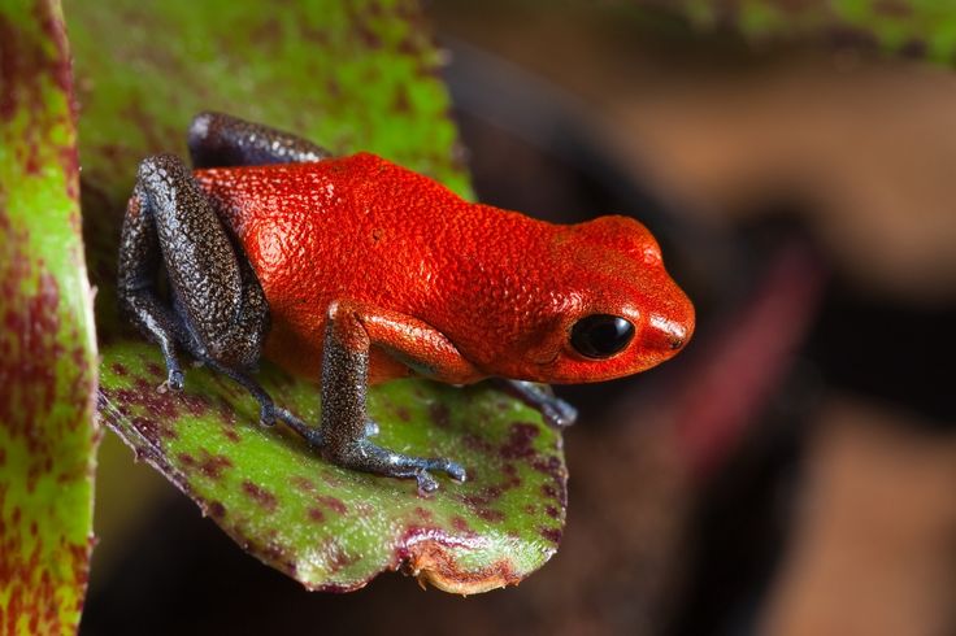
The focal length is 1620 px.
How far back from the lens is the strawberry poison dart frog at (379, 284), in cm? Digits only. 5.9
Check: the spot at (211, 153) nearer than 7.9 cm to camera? yes
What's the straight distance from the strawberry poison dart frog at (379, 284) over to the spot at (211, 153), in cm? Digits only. 0.9
